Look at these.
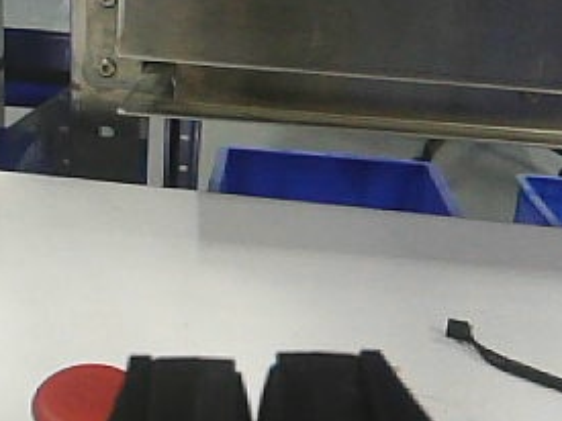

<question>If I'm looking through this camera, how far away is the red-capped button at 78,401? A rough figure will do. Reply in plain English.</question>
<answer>I'd say 341 mm.</answer>
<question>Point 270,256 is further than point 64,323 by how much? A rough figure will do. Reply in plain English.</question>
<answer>Point 270,256 is 83 mm farther back.</answer>
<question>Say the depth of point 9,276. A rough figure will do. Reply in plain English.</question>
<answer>The depth is 533 mm.</answer>
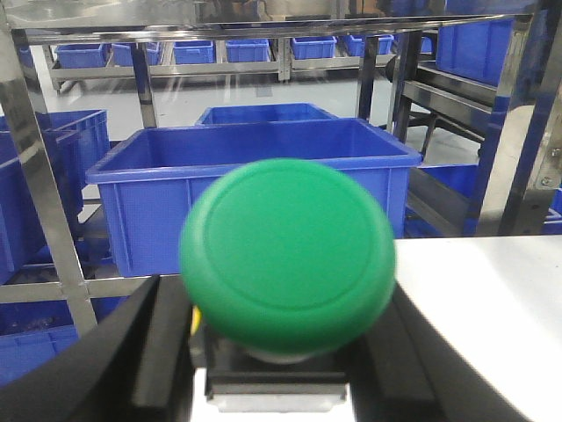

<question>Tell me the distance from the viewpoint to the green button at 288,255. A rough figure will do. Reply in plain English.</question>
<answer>About 77 mm.</answer>
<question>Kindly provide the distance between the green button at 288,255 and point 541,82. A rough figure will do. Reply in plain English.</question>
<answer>Estimated: 634 mm.</answer>
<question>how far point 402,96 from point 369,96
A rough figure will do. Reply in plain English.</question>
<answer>approx 106 mm</answer>
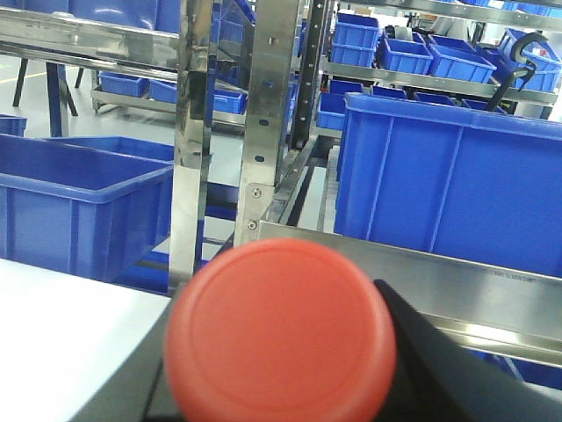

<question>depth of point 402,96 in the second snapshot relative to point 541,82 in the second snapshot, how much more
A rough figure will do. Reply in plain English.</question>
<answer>About 645 mm.</answer>
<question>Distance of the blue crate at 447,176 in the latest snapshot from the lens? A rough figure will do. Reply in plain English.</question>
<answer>Around 443 mm.</answer>
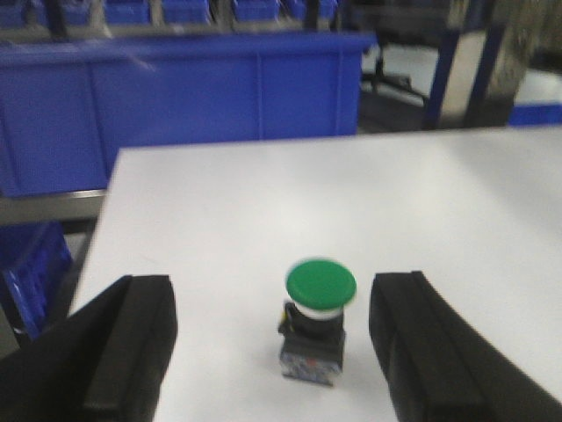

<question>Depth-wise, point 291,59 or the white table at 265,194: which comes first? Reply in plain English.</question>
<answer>The nearer one is the white table at 265,194.</answer>
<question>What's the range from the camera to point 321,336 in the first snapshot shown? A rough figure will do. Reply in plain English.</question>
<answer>Looks like 511 mm.</answer>
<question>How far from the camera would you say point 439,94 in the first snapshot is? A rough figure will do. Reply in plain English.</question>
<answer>I'd estimate 574 mm.</answer>
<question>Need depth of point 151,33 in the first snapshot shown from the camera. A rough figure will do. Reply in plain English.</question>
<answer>Maybe 543 mm.</answer>
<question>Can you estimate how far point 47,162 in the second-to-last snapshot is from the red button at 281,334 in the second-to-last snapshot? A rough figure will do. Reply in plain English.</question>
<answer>My estimate is 1048 mm.</answer>
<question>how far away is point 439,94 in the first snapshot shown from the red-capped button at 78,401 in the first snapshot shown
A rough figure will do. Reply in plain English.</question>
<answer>roughly 311 mm</answer>
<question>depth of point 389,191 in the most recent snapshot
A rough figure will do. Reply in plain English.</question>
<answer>It's roughly 439 mm from the lens.</answer>
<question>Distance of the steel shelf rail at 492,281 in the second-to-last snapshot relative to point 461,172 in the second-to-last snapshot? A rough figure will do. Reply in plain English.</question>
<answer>Somewhere around 121 mm.</answer>
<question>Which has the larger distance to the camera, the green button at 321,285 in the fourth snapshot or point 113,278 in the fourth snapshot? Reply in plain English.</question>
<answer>It's point 113,278 in the fourth snapshot.</answer>
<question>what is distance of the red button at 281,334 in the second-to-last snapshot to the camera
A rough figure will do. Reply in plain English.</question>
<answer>75 mm, roughly.</answer>
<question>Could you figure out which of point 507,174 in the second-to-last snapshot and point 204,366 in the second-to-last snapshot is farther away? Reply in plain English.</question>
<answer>I think point 507,174 in the second-to-last snapshot.</answer>
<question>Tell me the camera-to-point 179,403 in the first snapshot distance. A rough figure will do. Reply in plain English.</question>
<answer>100 mm, roughly.</answer>
